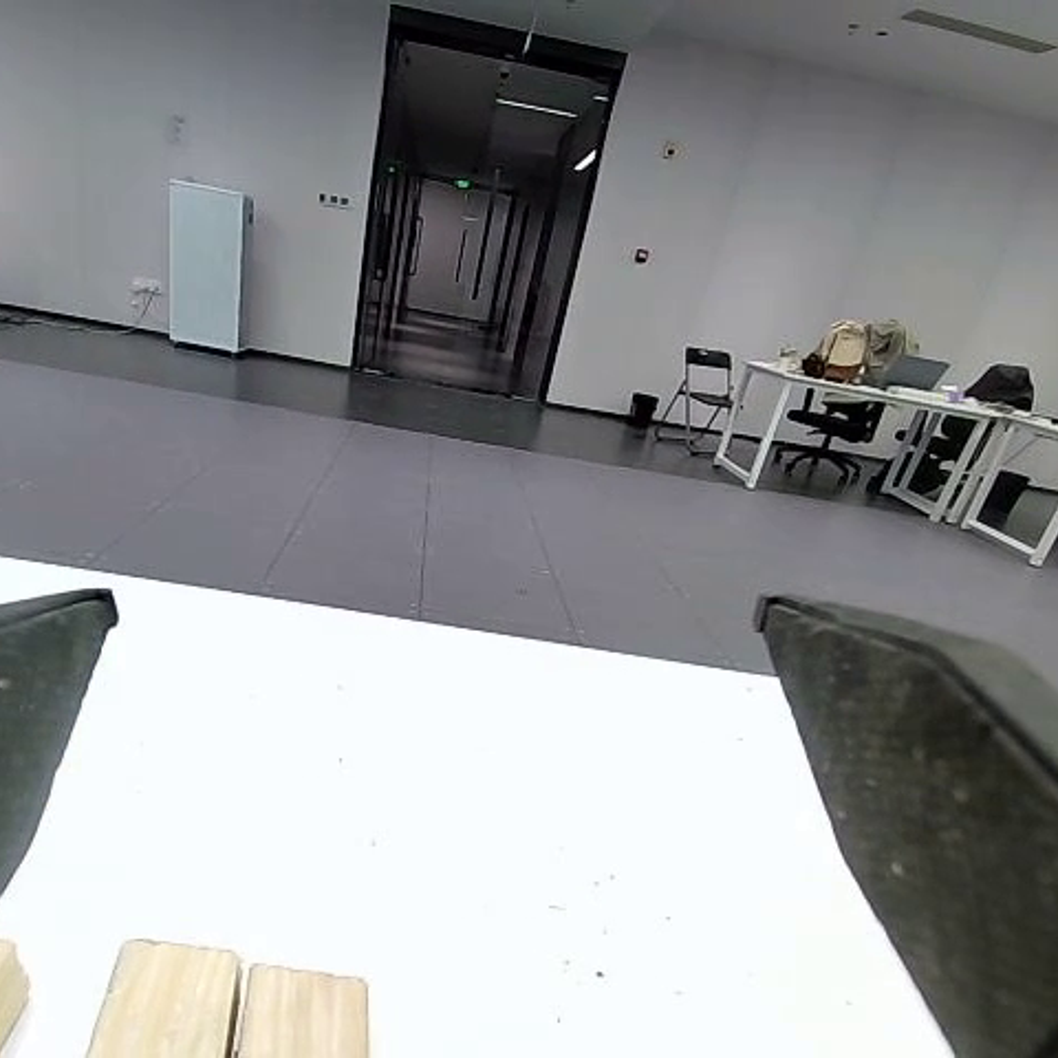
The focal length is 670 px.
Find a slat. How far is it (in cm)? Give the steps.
Position in the image: (170, 1001)
Endpoints: (106, 998), (233, 1007)
Size in pixels = √((233 − 106)² + (1007 − 998)²) = 127 px
Actual size ≈ 3.8 cm
Distance from the camera = focal length × actual size / size in pixels = 670 × 3.8 / 127 = 20.0 cm
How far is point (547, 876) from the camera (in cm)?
29.0
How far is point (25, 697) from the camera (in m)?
0.084
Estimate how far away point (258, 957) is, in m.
0.236
